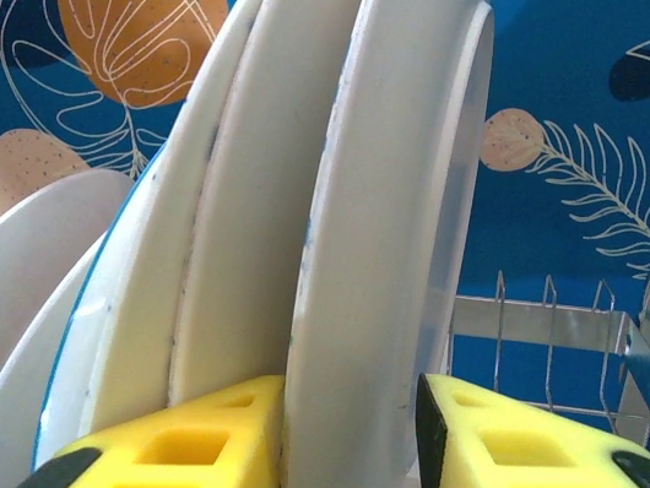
Depth estimate for the spot at pixel (470, 364), please.
A: 302 mm
B: 457 mm
Answer: B
Where along the depth axis is the spot at pixel (319, 90), counting from the camera?
A: 84 mm
B: 48 mm
C: 16 mm
D: 28 mm
Answer: A
How far from the camera would you say the spot at pixel (59, 196) is?
A: 397 mm
B: 205 mm
Answer: B
Work out how far the spot at pixel (630, 52) is from the camera's viewpoint.
A: 174 mm
B: 575 mm
C: 317 mm
Answer: C
